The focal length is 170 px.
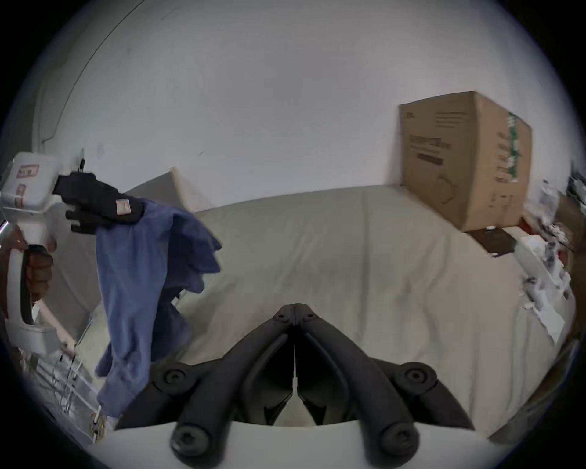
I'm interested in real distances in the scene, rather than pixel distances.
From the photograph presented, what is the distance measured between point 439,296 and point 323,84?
3.449 feet

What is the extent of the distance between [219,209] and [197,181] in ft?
0.897

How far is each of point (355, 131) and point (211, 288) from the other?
1.006 m

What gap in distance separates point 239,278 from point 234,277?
17 mm

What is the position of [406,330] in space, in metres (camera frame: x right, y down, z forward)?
(0.208, 0.176, 0.244)

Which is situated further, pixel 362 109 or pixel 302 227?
pixel 362 109

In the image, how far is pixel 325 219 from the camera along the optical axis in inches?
26.36

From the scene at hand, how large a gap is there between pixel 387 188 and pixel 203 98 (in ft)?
4.106

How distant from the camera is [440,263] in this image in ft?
1.139

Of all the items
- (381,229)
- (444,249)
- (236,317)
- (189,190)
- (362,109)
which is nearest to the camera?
(236,317)

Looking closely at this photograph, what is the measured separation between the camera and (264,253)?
21.35 inches

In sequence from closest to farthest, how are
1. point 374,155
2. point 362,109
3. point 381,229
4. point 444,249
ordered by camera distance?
point 444,249
point 381,229
point 362,109
point 374,155

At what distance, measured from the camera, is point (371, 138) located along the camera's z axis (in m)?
0.830

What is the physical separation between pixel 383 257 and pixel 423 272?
117 mm

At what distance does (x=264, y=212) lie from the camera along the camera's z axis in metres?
0.846

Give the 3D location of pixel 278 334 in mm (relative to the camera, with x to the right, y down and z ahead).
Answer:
(-7, 49, 76)

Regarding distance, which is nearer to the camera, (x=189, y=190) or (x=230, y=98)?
(x=230, y=98)

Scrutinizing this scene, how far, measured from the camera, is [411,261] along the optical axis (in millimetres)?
385

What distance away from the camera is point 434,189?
1.932 feet

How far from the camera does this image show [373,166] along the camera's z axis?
910 millimetres

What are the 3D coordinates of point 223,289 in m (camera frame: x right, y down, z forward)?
(-0.188, 0.146, 0.431)

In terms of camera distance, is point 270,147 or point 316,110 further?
point 270,147

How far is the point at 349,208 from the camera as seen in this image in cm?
72.0
